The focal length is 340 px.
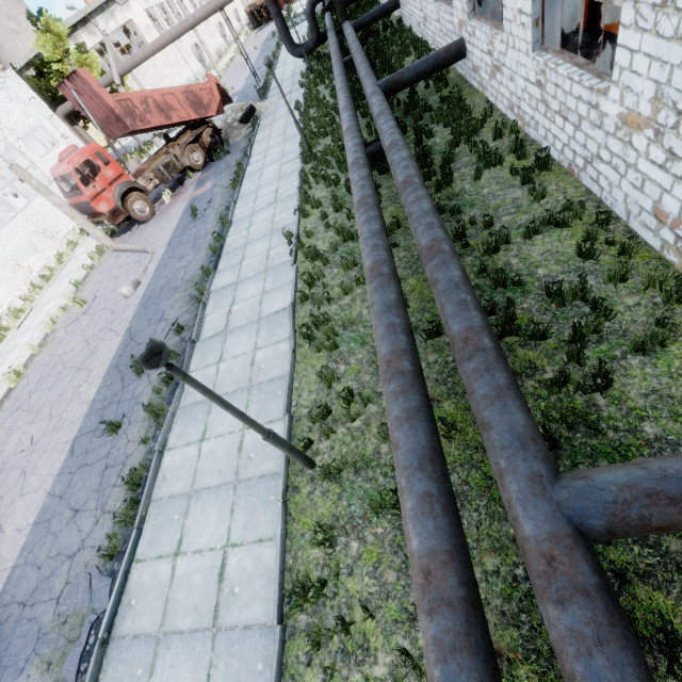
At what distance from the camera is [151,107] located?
1656 cm

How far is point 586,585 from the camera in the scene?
8.63 feet

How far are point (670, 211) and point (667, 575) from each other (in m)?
4.65

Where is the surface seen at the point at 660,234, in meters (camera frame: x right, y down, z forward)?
(4.87, -1.62, 5.20)

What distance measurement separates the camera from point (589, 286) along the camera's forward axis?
5.04 metres

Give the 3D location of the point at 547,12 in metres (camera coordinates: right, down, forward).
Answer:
(4.01, -6.39, 6.63)

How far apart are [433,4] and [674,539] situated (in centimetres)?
1784

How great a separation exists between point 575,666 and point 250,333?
24.9 feet

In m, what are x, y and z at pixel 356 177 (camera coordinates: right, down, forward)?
(0.37, -3.94, 8.21)

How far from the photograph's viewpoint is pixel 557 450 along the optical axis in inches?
171

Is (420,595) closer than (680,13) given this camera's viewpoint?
Yes

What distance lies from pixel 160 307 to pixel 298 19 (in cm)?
4994

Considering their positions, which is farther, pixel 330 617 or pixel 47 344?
pixel 47 344

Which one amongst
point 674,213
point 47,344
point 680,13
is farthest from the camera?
point 47,344

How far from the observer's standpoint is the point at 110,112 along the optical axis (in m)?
15.7

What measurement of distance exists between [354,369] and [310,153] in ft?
34.0

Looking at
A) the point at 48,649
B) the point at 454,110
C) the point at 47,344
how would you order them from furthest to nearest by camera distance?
the point at 47,344 > the point at 454,110 > the point at 48,649

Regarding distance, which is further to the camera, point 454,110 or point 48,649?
point 454,110

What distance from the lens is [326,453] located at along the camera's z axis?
5.65 meters

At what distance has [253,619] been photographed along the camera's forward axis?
4.63m

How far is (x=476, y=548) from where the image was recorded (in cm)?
409

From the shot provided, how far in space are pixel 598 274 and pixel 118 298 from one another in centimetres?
1490

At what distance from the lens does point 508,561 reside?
3902 mm
